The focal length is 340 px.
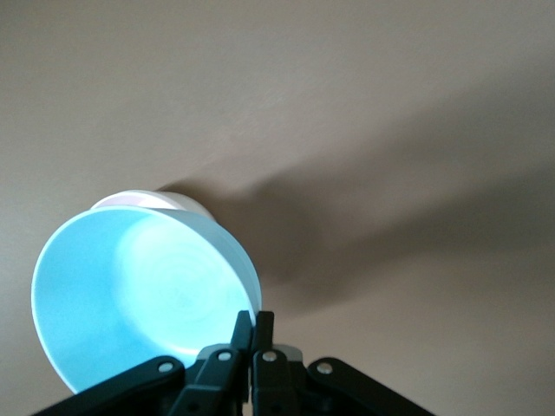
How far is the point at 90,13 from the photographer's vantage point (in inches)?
10.75

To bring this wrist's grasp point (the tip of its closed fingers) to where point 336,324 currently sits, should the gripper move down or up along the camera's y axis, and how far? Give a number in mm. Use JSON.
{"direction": "down", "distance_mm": 41}

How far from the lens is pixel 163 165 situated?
29.2cm

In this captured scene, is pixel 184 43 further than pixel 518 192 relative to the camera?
Yes

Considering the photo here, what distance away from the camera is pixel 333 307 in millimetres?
289

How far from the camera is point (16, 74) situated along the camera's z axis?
30.3 centimetres

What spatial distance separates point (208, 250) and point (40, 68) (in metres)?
0.249

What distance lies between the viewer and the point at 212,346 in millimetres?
127

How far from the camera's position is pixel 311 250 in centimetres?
28.1

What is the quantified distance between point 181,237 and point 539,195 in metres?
0.243

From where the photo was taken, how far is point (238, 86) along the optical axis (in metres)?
0.260

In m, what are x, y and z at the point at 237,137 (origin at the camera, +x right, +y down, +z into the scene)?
(-0.034, -0.058, 0.271)

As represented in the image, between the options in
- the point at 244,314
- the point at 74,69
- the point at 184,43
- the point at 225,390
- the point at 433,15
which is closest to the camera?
the point at 225,390

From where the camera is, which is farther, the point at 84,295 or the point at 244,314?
the point at 84,295

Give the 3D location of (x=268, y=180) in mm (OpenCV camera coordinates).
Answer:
(-9, -23, 274)

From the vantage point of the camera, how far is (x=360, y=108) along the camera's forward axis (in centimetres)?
24.4

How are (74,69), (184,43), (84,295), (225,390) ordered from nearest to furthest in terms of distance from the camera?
(225,390) < (84,295) < (184,43) < (74,69)

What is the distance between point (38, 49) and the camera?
29.2 cm

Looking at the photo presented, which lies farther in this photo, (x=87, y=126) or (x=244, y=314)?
(x=87, y=126)

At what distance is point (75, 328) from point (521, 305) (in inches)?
11.97

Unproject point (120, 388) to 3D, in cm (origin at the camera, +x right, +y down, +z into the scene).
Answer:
(-4.7, 5.3, 9.9)

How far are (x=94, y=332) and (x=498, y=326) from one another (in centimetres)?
28.6

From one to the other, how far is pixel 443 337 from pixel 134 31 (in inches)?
13.93

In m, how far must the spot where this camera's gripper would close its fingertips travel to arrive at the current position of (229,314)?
0.041

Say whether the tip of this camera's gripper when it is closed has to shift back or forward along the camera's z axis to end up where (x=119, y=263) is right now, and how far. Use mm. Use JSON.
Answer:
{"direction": "forward", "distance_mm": 37}

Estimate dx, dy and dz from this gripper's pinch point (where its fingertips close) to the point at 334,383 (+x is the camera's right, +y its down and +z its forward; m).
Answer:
(0.027, -0.007, -0.063)

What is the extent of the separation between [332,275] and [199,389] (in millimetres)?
200
